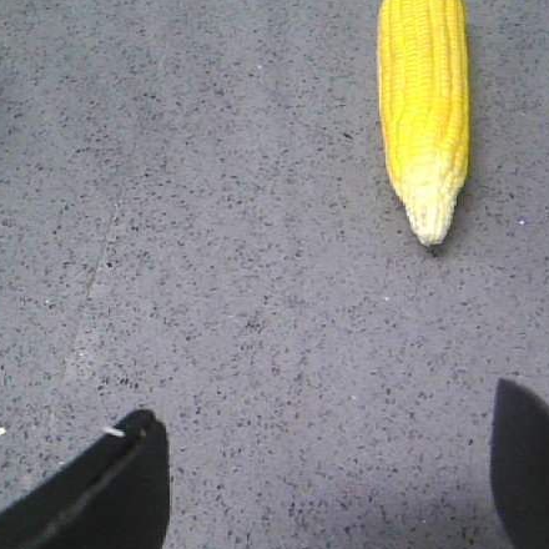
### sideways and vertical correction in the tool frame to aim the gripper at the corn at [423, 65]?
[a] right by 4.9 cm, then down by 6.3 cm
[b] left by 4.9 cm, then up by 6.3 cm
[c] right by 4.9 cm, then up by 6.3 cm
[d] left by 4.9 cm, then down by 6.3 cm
c

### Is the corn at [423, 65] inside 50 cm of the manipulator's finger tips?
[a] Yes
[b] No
a

